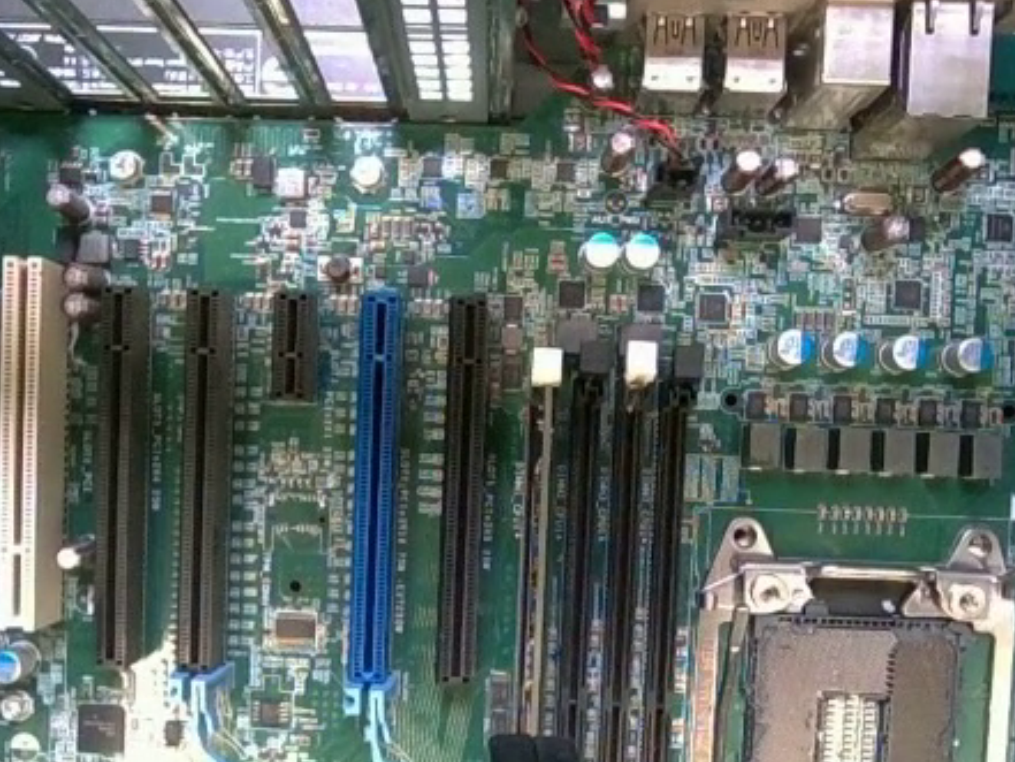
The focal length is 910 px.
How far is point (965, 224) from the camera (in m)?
0.212
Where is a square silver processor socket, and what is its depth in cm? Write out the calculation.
Pixel: (859, 721)
Edge pixels: (694, 679), (1011, 703)
Apparent span = √((1011 − 694)² + (703 − 679)²) = 318 px
True span ≈ 7.6 cm
Distance from the camera = focal length × true span ÷ apparent span = 910 × 7.6 ÷ 318 = 21.7 cm
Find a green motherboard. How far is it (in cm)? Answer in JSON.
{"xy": [284, 526], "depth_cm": 22.0}
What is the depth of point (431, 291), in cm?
21.6
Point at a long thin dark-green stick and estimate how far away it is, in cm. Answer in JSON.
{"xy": [539, 569], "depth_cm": 21.3}
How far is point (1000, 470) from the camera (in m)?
0.208
